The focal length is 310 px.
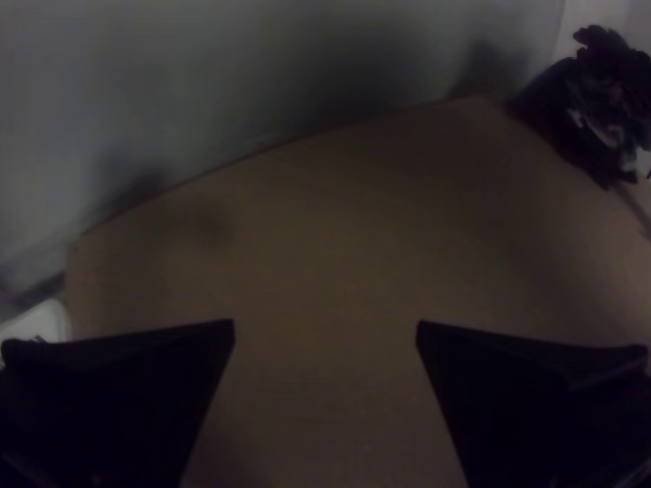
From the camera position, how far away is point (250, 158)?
0.494m

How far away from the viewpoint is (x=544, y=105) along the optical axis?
0.481 meters

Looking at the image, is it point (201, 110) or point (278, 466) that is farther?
point (201, 110)

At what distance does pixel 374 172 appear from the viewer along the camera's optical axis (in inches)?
18.02

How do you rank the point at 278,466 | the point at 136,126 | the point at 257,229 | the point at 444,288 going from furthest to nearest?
1. the point at 136,126
2. the point at 257,229
3. the point at 444,288
4. the point at 278,466

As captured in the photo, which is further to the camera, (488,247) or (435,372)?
(488,247)

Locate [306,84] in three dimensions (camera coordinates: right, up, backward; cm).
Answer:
(-3.8, 31.8, -56.4)

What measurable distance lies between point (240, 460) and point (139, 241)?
328 mm

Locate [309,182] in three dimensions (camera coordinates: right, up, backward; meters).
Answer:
(-0.023, 0.091, -0.451)

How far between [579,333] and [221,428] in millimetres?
423

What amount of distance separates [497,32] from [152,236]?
967 millimetres

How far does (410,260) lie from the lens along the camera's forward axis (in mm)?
360

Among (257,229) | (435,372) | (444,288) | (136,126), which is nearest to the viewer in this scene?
(435,372)

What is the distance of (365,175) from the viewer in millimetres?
454

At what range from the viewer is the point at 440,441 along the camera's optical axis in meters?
0.236

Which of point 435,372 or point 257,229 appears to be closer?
point 435,372

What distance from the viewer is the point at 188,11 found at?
1.171ft

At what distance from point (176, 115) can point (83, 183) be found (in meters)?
0.232

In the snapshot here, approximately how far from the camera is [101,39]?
0.312 m

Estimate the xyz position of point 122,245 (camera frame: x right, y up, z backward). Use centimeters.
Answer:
(-30.5, -0.1, -39.8)

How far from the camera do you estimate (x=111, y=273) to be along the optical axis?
0.368 metres

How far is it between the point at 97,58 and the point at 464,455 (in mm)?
602

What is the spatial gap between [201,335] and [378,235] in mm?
322
